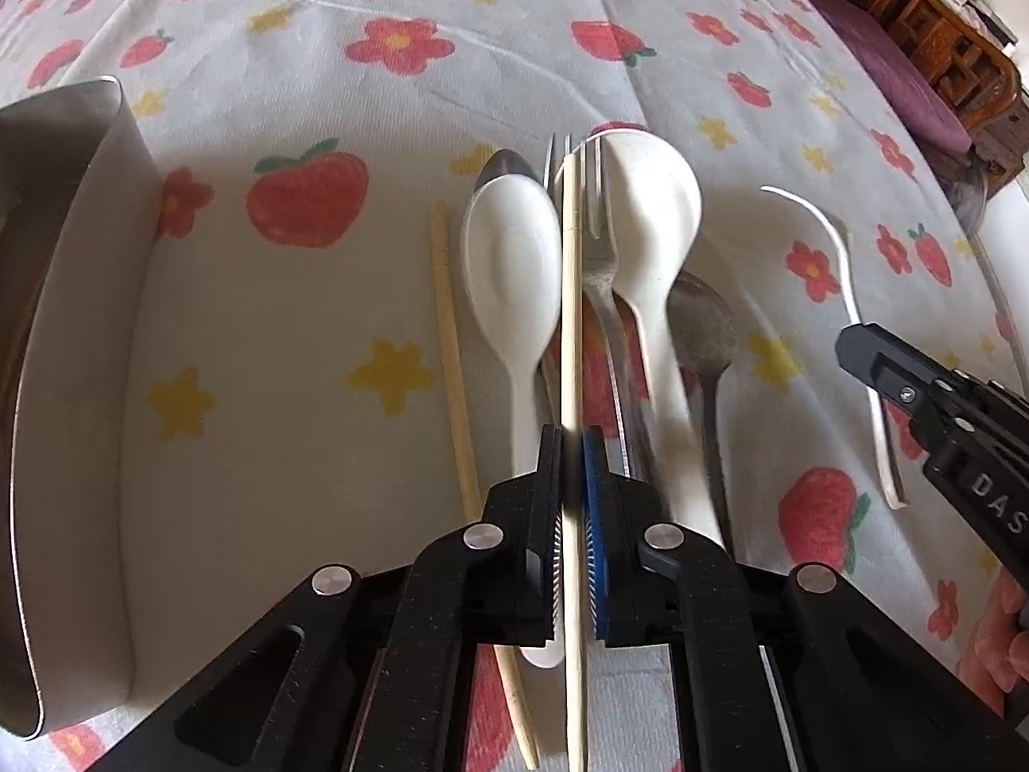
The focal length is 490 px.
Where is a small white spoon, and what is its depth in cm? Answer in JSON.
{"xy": [509, 217], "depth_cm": 16.1}
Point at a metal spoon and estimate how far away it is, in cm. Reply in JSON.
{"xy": [703, 329], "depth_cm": 18.6}
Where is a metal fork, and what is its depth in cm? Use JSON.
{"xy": [597, 224], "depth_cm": 17.9}
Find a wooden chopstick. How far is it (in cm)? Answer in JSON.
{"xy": [456, 394], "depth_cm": 15.0}
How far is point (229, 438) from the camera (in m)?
0.120
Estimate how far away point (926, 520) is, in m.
0.184
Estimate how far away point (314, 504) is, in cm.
12.1
